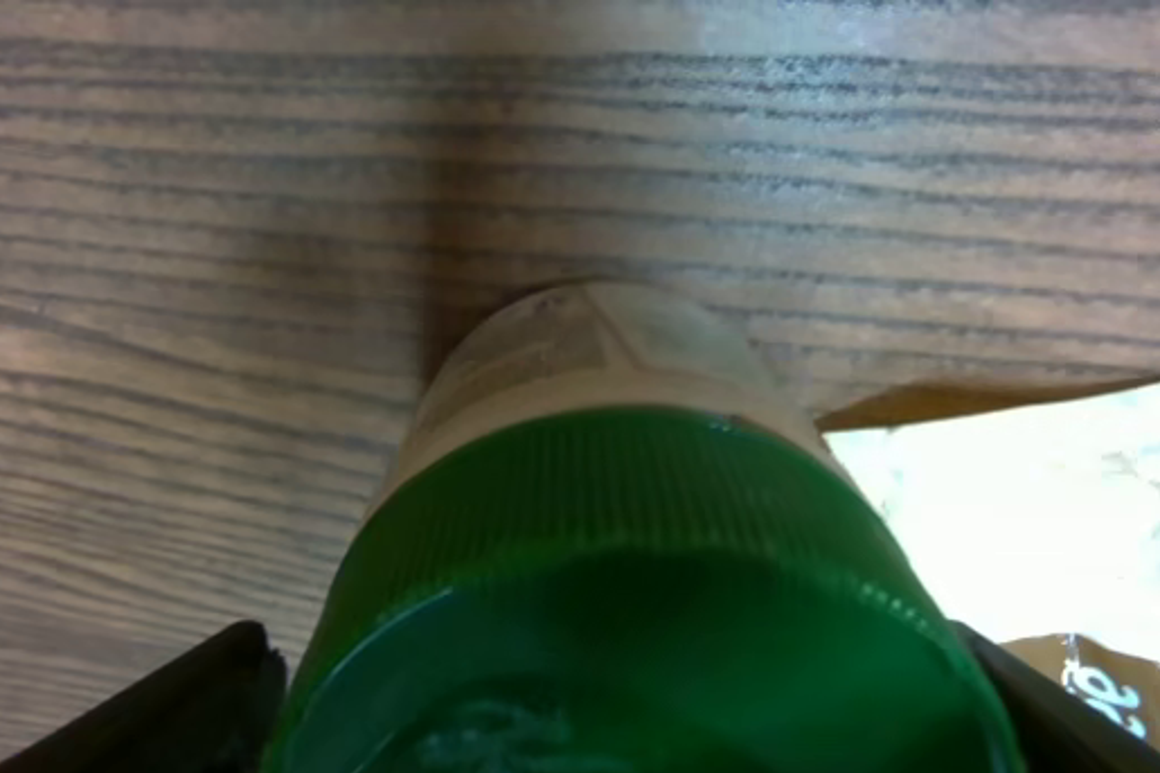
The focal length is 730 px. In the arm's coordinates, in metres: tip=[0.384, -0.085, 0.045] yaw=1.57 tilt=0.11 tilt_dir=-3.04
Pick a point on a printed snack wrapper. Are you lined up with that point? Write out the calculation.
Printed snack wrapper: pixel (1084, 510)
Where the gripper would land: (563, 490)
Gap right in the image ~ 0.095 m
Gap up in the image ~ 0.003 m
Image right, in the arm's axes = (cos(yaw), sin(yaw)) = (cos(1.57), sin(1.57)) = (0.001, 1.000)
Image up, in the arm's axes = (-sin(yaw), cos(yaw)) = (-1.000, 0.001)
Move = gap right * image right + gap up * image up = 0.095 * (0.001, 1.000) + 0.003 * (-1.000, 0.001) = (-0.003, 0.095) m
Goal = tip + move = (0.384, -0.085) + (-0.003, 0.095) = (0.381, 0.010) m
Length of the move = sqrt((-0.003)**2 + 0.095**2) = 0.095 m
Lined up (within 0.02 m)? 0.095 >= 0.02, so no
